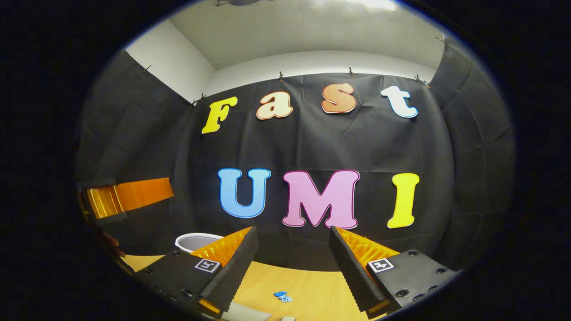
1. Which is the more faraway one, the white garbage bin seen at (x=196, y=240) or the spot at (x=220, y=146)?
the spot at (x=220, y=146)
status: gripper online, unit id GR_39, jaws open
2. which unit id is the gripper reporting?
The gripper's unit id is GR_39.
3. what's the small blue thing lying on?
the wooden table
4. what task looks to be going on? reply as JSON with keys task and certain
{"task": "gripper held open over a tabletop, possibly about to pick something up", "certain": false}
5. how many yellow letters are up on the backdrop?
There are two yellow letters.
